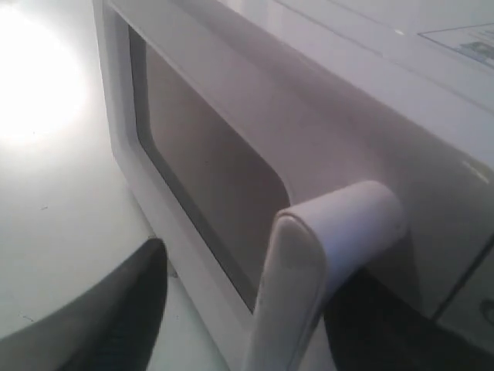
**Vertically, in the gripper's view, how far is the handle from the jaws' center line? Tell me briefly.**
Roughly 2.6 centimetres up.

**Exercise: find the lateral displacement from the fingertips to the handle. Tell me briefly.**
Approximately 1.9 centimetres to the right.

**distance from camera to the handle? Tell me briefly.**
Looks like 8.3 centimetres.

